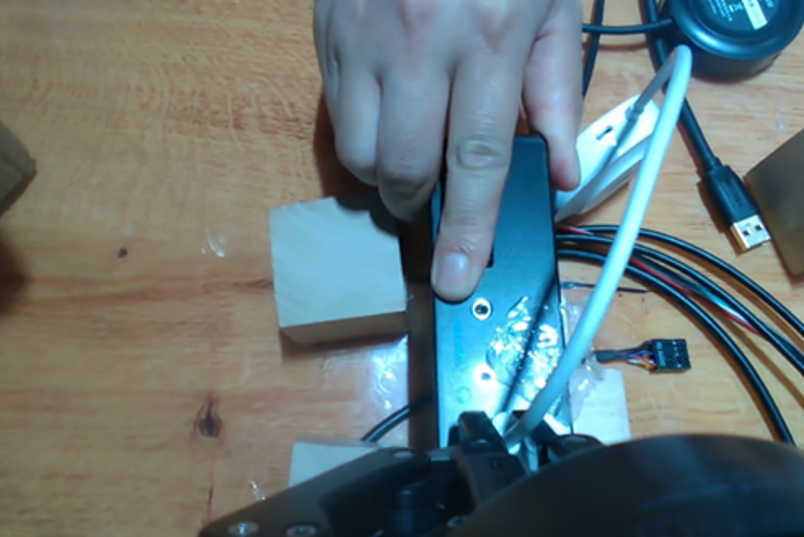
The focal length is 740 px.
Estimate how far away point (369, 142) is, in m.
0.230
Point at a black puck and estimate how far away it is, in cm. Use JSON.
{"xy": [733, 4], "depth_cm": 32.8}
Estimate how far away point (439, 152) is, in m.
0.229
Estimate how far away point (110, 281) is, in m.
0.330
